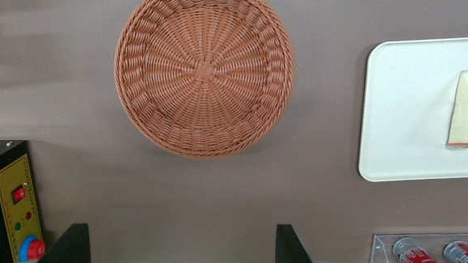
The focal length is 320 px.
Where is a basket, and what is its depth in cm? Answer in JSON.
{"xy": [203, 64], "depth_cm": 55.4}
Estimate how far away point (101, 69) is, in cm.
56.9
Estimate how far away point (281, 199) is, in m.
0.641
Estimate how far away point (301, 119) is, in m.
0.592
